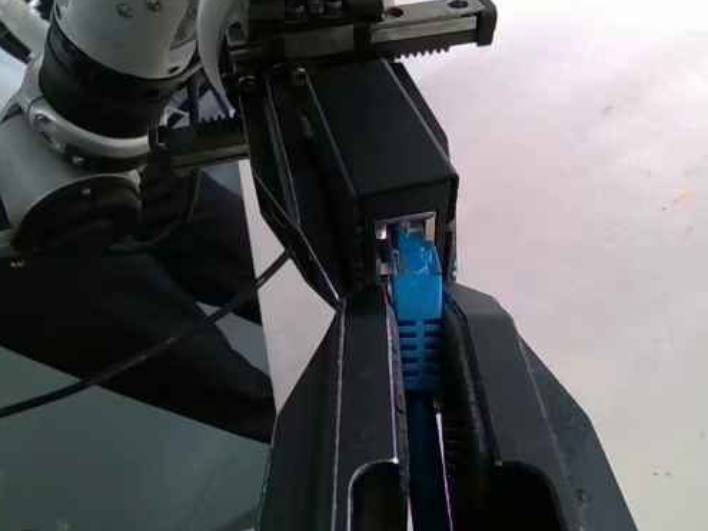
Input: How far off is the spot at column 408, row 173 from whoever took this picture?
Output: 10.7 cm
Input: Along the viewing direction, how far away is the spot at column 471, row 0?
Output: 15.5 cm
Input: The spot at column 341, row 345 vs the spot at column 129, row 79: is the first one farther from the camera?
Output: no
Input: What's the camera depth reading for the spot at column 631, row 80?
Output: 32.5 cm
